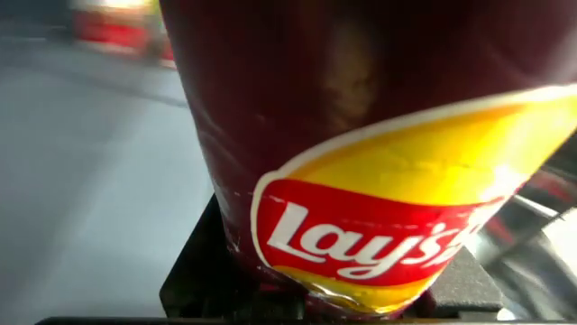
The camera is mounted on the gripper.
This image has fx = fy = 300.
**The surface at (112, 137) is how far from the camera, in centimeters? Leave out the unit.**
34.6

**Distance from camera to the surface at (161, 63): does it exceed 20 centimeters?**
yes

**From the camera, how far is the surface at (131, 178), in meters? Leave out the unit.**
0.315

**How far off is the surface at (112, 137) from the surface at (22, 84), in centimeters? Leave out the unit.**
13.6

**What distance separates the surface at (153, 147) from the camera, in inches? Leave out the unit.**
14.0

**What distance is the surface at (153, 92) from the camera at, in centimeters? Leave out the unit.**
43.1

